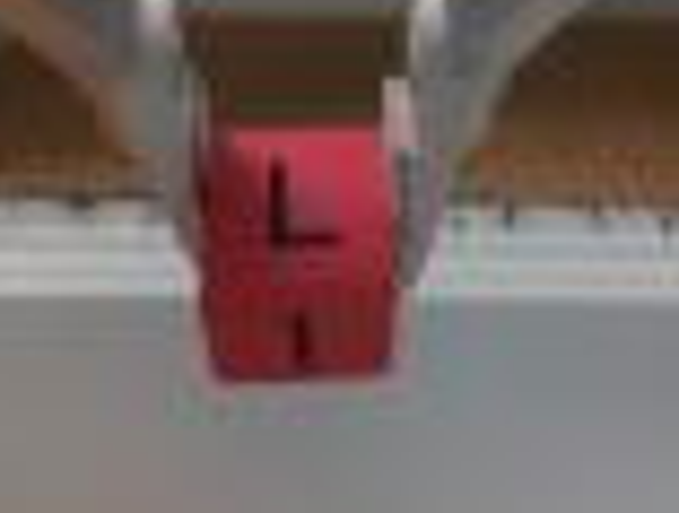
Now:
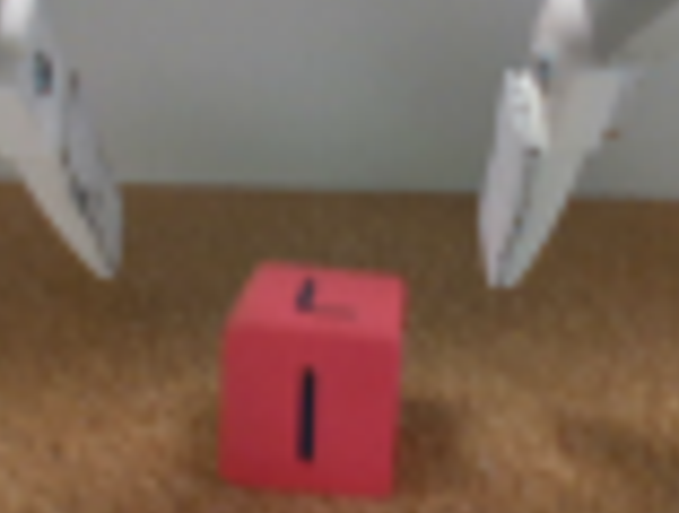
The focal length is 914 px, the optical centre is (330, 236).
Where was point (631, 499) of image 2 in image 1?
[592, 182]
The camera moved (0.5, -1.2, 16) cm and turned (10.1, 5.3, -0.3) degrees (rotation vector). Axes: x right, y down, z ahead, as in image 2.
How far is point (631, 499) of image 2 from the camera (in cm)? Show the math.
Match in image 1: (592, 182)
Lens distortion: small
Without the rotation = (592, 182) rotated by (-10.1, -5.3, 0.3) degrees = (503, 344)
Parallax in y = 344 − 499 = -155 px
Pixels from centre = 344 − 236 = 108 px
Depth = (focal length × move down − pixels from centre × move ahead) ÷ parallax = (914 × (-1.2) − 108 × 16) ÷ (-155) = (-1096.8 − 1728) ÷ (-155) = -2824.8 ÷ (-155) = 18.2 cm
